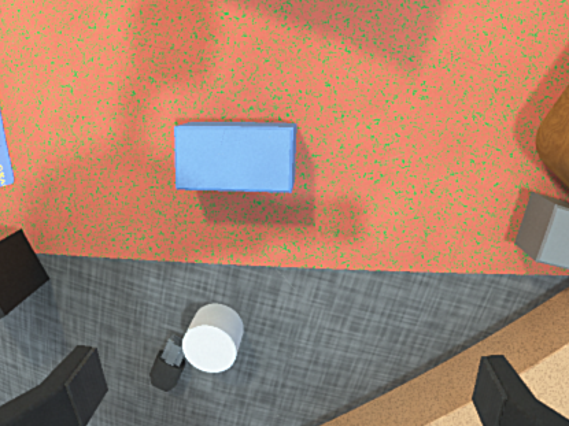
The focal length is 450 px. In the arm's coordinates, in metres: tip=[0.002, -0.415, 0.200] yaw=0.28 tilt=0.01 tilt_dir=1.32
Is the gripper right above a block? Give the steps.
Block: pixel (235, 156)
Going straight down, the gripper lands at: (301, 236)
Gap right in the picture ~ -0.028 m
Gap up in the picture ~ 0.045 m
Picture right, in the arm's axes = (cos(yaw), sin(yaw)) = (cos(0.28), sin(0.28)) = (0.961, 0.276)
Picture up, in the arm's axes = (-sin(yaw), cos(yaw)) = (-0.276, 0.961)
Move = gap right * picture right + gap up * picture up = -0.028 * (0.961, 0.276) + 0.045 * (-0.276, 0.961) = (-0.039, 0.036) m
Goal = tip + move = (0.002, -0.415) + (-0.039, 0.036) = (-0.037, -0.379) m
Length of the move = sqrt((-0.039)**2 + 0.036**2) = 0.053 m
Lined up (within 0.02 m)? 0.053 >= 0.02, so no
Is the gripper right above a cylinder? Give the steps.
Cylinder: pixel (213, 339)
Going straight down, the gripper lands at: (301, 236)
Gap right in the picture ~ -0.045 m
Gap up in the picture ~ -0.046 m
Picture right, in the arm's axes = (cos(yaw), sin(yaw)) = (cos(0.28), sin(0.28)) = (0.961, 0.276)
Picture up, in the arm's axes = (-sin(yaw), cos(yaw)) = (-0.276, 0.961)
Move = gap right * picture right + gap up * picture up = -0.045 * (0.961, 0.276) + (-0.046) * (-0.276, 0.961) = (-0.031, -0.057) m
Goal = tip + move = (0.002, -0.415) + (-0.031, -0.057) = (-0.029, -0.472) m
Length of the move = sqrt((-0.031)**2 + (-0.057)**2) = 0.065 m
Lined up (within 0.02 m)? 0.065 >= 0.02, so no
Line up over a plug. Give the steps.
Plug: pixel (167, 365)
Going straight down, the gripper lands at: (301, 236)
Gap right in the picture ~ -0.078 m
Gap up in the picture ~ -0.074 m
Picture right, in the arm's axes = (cos(yaw), sin(yaw)) = (cos(0.28), sin(0.28)) = (0.961, 0.276)
Picture up, in the arm's axes = (-sin(yaw), cos(yaw)) = (-0.276, 0.961)
Move = gap right * picture right + gap up * picture up = -0.078 * (0.961, 0.276) + (-0.074) * (-0.276, 0.961) = (-0.055, -0.093) m
Goal = tip + move = (0.002, -0.415) + (-0.055, -0.093) = (-0.053, -0.508) m
Length of the move = sqrt((-0.055)**2 + (-0.093)**2) = 0.108 m
Lined up to begin with (within 0.02 m)? 0.108 >= 0.02, so no
